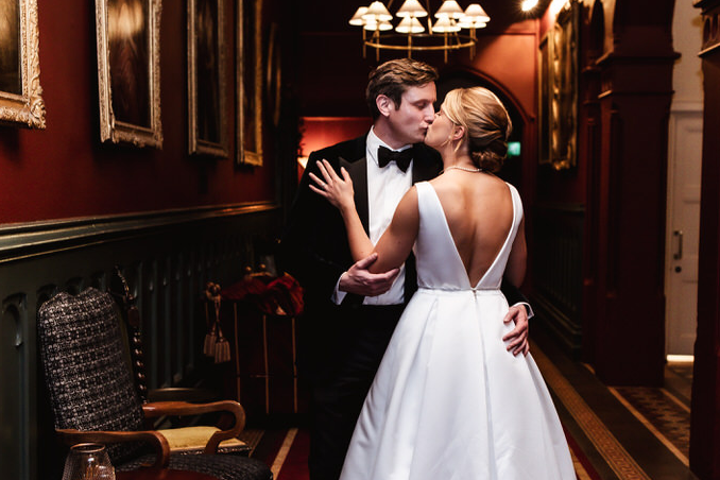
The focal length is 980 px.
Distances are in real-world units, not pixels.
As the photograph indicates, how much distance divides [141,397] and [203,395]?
251 millimetres

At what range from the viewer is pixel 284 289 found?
19.7ft

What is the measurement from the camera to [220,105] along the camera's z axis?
266 inches

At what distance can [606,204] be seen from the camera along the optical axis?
7.99m

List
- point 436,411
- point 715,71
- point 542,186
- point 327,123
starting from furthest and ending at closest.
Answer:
point 327,123
point 542,186
point 715,71
point 436,411

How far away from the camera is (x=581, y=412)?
679 cm

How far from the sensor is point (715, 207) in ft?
16.1

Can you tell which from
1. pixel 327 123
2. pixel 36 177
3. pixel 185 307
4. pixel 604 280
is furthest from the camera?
pixel 327 123

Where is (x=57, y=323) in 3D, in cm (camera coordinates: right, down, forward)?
(-100, 28, 325)

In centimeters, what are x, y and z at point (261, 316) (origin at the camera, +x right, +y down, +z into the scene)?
(-60, 48, 603)

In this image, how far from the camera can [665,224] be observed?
781cm

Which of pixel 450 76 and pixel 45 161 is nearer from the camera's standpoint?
pixel 45 161

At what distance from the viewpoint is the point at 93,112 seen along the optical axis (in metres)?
4.05

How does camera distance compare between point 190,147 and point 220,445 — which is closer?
point 220,445

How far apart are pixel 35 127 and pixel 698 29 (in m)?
7.12

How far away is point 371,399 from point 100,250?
5.18ft

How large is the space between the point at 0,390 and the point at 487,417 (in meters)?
1.54

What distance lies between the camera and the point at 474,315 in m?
3.02

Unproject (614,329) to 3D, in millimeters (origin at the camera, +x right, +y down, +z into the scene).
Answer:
(2017, 714, 7782)

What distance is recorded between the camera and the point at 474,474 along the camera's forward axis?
2.85m

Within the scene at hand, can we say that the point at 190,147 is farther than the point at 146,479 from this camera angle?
Yes

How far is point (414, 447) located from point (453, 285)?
1.70ft

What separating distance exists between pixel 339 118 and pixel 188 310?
8.17 metres
